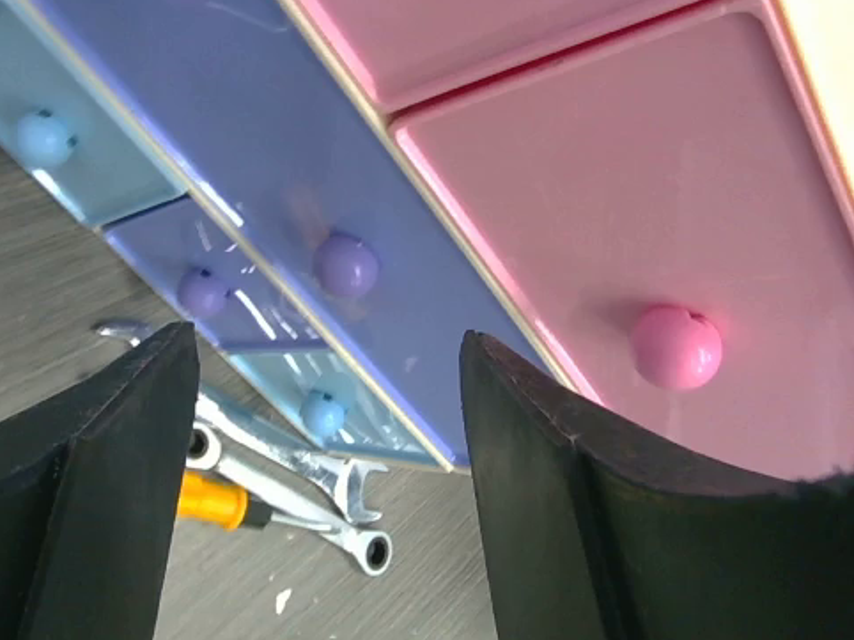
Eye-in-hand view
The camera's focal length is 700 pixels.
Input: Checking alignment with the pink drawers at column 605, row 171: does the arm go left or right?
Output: right
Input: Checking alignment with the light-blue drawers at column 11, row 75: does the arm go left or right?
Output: left
